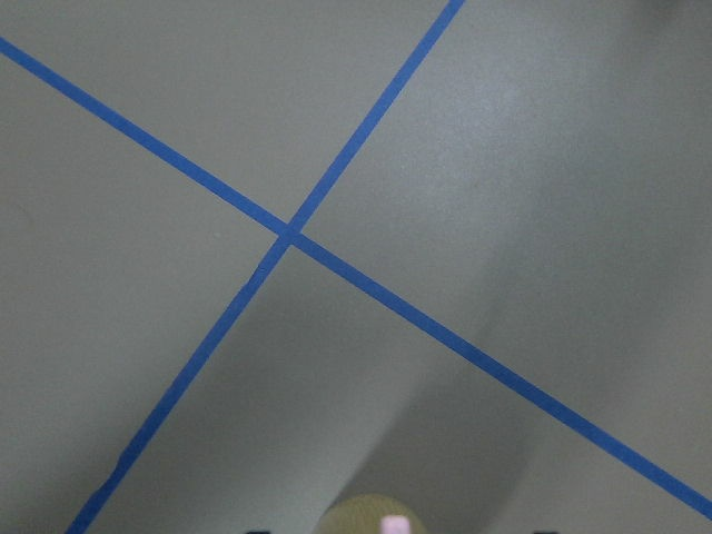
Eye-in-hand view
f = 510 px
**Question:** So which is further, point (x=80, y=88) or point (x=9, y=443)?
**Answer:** It's point (x=80, y=88).

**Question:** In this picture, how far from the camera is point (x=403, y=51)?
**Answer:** The depth is 38.6 cm.

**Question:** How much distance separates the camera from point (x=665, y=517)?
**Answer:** Estimated at 32.2 cm.

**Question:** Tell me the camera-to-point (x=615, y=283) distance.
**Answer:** Roughly 35.2 cm from the viewpoint.

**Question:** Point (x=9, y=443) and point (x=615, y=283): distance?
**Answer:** Looks like 41.4 cm.

